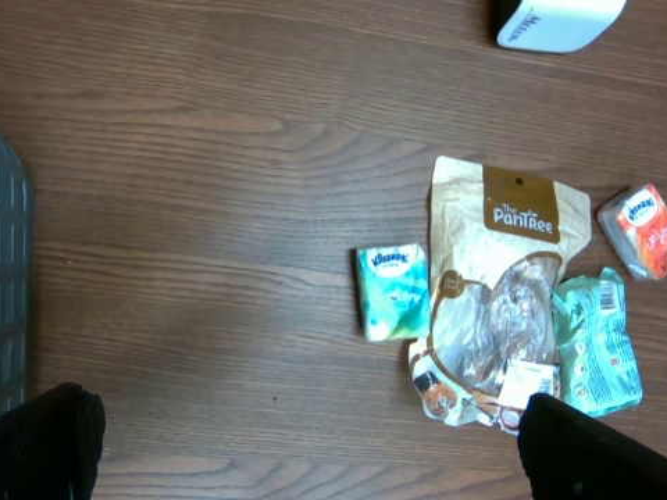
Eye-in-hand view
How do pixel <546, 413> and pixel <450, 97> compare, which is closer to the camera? Pixel <546, 413>.
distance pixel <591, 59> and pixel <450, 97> 0.151 m.
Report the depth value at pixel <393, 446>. 0.393 m.
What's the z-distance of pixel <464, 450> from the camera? 0.406 m.
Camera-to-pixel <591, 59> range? 0.443 m.
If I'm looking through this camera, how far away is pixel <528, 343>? 0.384 m.
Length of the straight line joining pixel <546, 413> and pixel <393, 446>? 0.334 m.
